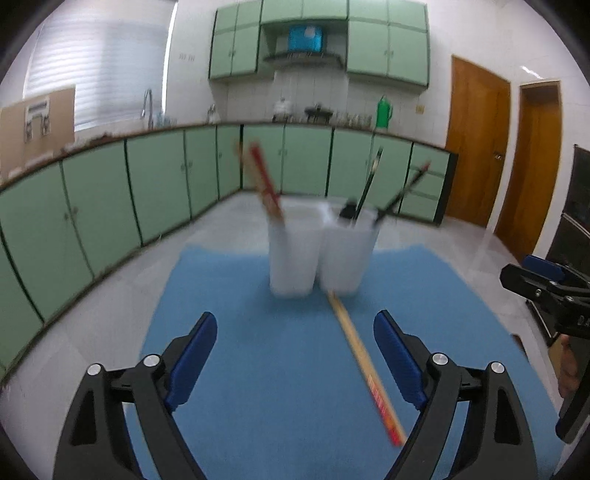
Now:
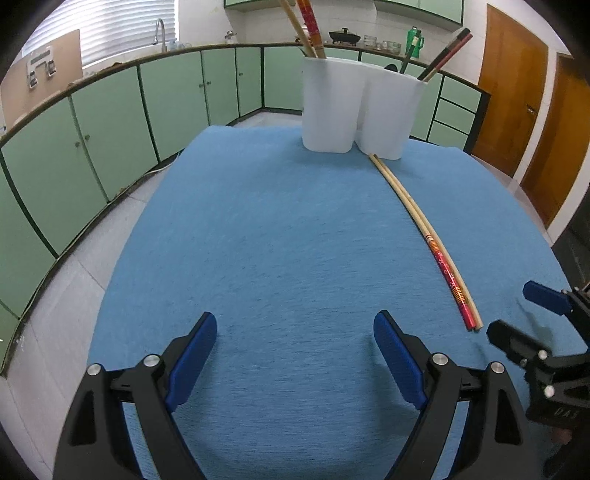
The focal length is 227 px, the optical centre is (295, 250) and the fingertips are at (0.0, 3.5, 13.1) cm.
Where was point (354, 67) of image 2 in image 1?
[311, 230]
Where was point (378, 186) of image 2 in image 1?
[334, 335]
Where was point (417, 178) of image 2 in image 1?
[373, 312]
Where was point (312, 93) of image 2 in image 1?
[276, 246]
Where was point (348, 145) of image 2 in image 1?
[309, 289]
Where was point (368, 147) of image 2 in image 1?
[328, 287]
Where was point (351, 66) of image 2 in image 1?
[307, 229]
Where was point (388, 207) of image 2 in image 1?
[339, 357]
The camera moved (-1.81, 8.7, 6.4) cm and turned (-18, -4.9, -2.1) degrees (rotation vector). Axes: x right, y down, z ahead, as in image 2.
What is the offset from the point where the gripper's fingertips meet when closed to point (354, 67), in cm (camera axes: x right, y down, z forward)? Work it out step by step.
Match in image 1: (311, 230)
Lens distortion: too large to triangulate
Estimated depth: about 17.3 cm
Right of the camera: about 6.2 cm
Down from the camera: about -19.2 cm
From the fingertips = (right, down, depth) - fingertips = (6.2, -19.2, 17.3) - (0.0, 3.5, 13.1) = (6.2, -22.7, 4.2) cm
Between the fingers? no
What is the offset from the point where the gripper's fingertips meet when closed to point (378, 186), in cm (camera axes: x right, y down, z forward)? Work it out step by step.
Match in image 1: (334, 335)
Lens distortion: too large to triangulate
Estimated depth: about 22.4 cm
Right of the camera: about 8.9 cm
Down from the camera: about -6.9 cm
From the fingertips = (right, down, depth) - fingertips = (8.9, -6.9, 22.4) - (0.0, 3.5, 13.1) = (8.9, -10.4, 9.3) cm
Between the fingers? no
